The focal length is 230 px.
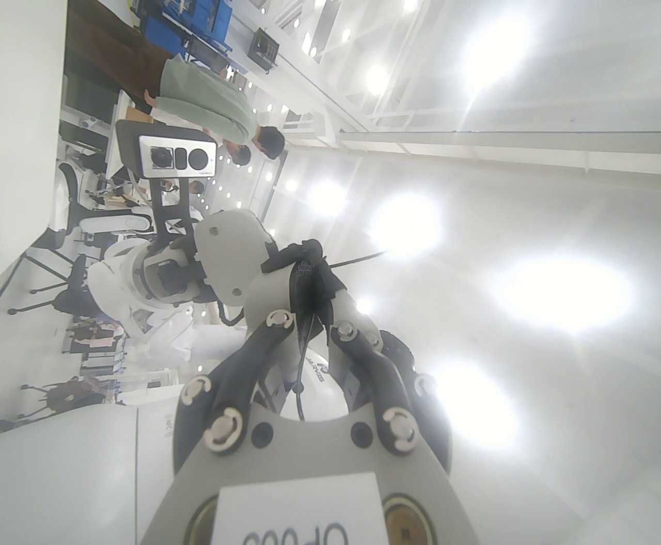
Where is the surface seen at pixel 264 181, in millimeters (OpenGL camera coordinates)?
(-1541, 2536, -6577)

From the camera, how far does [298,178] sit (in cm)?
600.8

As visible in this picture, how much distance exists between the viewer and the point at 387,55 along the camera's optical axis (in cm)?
416.5

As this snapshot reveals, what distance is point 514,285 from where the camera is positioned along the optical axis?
2.994 metres

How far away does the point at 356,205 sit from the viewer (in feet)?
15.678

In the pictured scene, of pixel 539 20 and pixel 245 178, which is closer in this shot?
pixel 539 20

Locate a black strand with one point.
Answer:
(305, 342)

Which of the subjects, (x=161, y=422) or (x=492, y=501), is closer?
(x=161, y=422)

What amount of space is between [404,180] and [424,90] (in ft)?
4.594

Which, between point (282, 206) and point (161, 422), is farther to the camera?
point (282, 206)

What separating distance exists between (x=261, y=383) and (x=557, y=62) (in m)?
4.485

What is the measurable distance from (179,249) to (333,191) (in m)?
5.339

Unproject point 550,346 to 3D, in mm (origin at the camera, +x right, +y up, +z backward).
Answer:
(2825, -917, -2795)

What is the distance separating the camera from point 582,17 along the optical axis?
2484 mm

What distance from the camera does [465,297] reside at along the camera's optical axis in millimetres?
3377

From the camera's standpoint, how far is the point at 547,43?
270.1 centimetres

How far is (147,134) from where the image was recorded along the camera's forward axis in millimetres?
162

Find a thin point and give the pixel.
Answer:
(362, 256)

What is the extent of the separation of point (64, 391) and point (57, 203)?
2.778m
